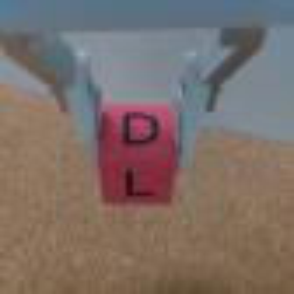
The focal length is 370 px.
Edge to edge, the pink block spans 0.03m.
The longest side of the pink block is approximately 0.05m.
